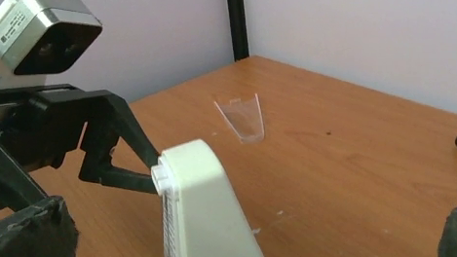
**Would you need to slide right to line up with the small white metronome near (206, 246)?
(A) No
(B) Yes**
(A)

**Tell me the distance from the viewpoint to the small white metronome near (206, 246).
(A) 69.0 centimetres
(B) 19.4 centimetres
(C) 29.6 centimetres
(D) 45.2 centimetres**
(B)

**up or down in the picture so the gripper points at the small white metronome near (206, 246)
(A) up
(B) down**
(B)

